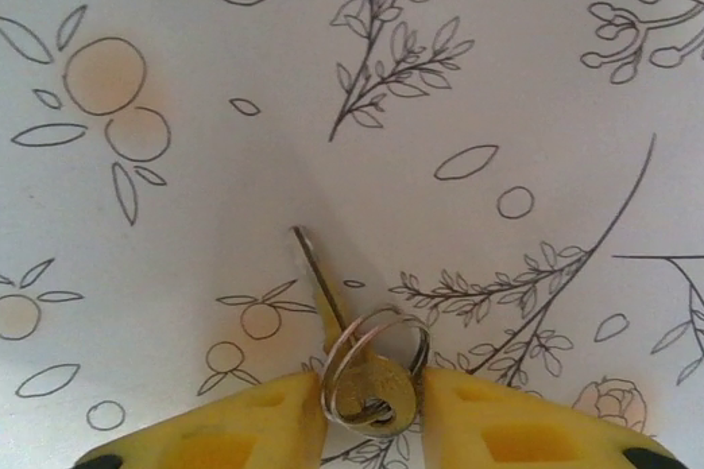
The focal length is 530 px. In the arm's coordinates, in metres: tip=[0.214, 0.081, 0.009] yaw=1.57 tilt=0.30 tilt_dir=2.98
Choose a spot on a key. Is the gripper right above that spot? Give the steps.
Key: at (358, 379)
Where the gripper would land: (370, 396)
Error right in the picture ≈ -0.003 m
Error up in the picture ≈ 0.005 m
Picture right, in the arm's axes = (cos(yaw), sin(yaw)) = (cos(1.57), sin(1.57)) = (0.001, 1.000)
Picture up, in the arm's axes = (-sin(yaw), cos(yaw)) = (-1.000, 0.001)
Move = error right × picture right + error up × picture up = -0.003 × (0.001, 1.000) + 0.005 × (-1.000, 0.001) = (-0.005, -0.003) m
New position = tip + move = (0.214, 0.081) + (-0.005, -0.003) = (0.209, 0.078) m
Length of the move = √((-0.005)² + (-0.003)²) = 0.006 m
Lined up (within 0.02 m)? 0.006 < 0.02, so yes
